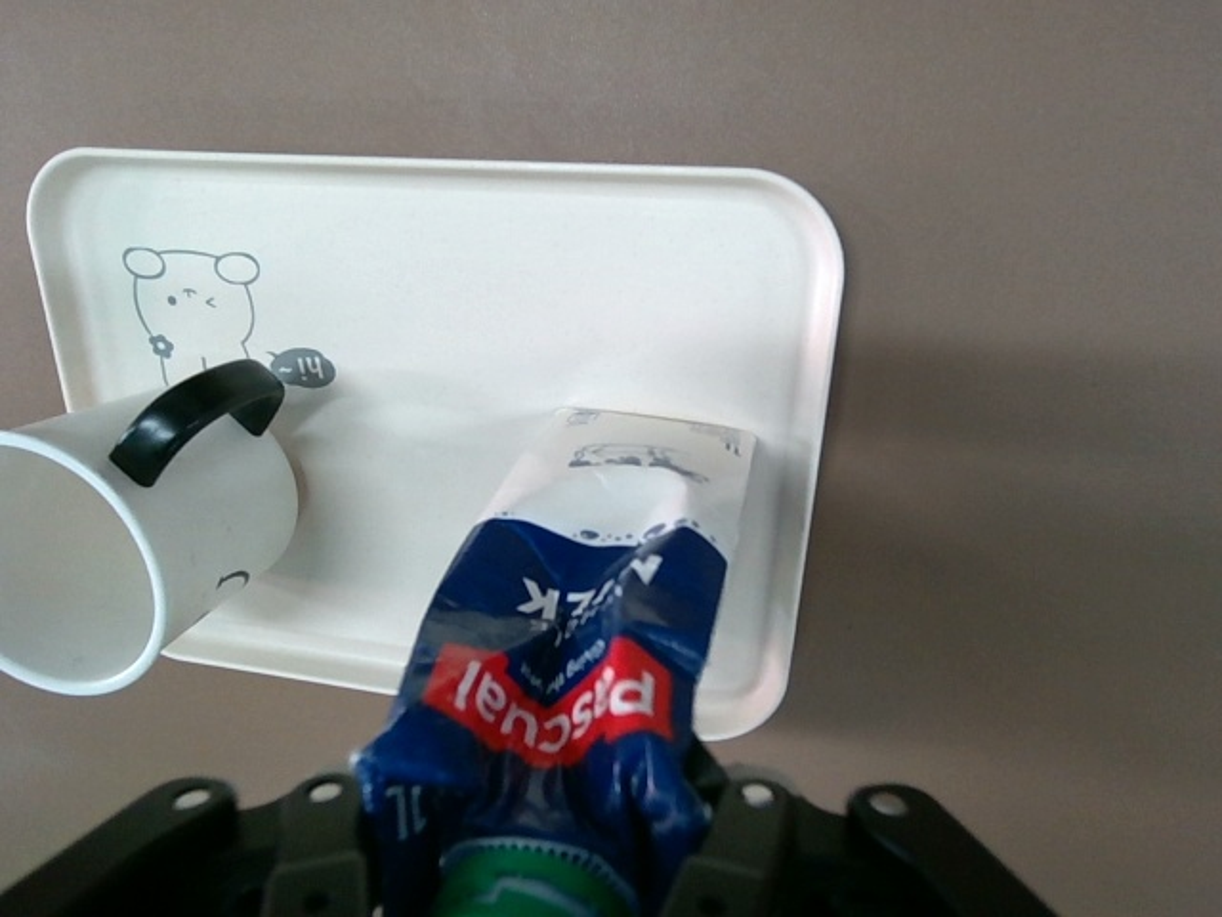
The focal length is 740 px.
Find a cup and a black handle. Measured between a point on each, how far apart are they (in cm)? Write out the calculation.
Cup: pixel (142, 520), depth ≈ 22.4 cm
Black handle: pixel (243, 390), depth ≈ 25.1 cm
Gap in the image plane ≈ 4.6 cm
Depth gap = 25.1 − 22.4 = 2.7 cm
Straight-line distance = √(gap in the image plane² + depth gap²) = √(4.6² + 2.7²) = 5.3 cm
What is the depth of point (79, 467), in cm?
21.6
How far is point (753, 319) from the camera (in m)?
0.25
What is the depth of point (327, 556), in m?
0.32
